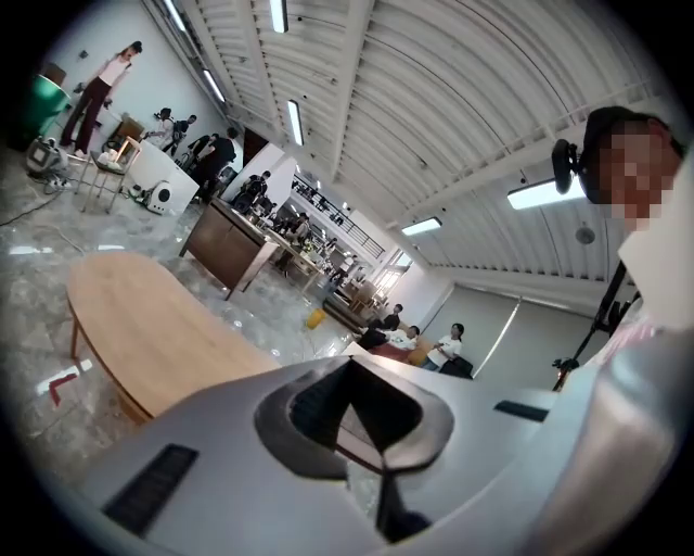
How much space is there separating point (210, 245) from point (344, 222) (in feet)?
10.788

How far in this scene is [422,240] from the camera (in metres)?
3.518

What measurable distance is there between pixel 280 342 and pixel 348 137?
3058 mm

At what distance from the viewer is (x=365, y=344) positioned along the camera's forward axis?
2320 mm

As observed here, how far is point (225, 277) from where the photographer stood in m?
1.304

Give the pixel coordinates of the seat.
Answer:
(142, 327)

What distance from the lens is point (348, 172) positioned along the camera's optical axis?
121.10 inches

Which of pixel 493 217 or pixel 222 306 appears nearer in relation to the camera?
pixel 222 306

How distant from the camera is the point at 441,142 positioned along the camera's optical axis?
131.8 cm

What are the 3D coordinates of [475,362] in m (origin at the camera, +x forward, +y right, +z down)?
(1.920, 1.908, 1.269)

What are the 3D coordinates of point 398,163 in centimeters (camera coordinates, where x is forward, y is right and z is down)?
(205.0, 73.7, -166.4)

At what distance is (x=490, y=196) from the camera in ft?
4.652

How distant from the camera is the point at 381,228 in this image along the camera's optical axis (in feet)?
12.575

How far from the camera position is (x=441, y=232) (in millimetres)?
2770

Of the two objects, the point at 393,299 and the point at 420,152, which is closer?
the point at 420,152

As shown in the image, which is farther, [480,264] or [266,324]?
[480,264]

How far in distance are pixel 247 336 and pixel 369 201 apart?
361.1 cm

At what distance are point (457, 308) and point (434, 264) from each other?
1519mm
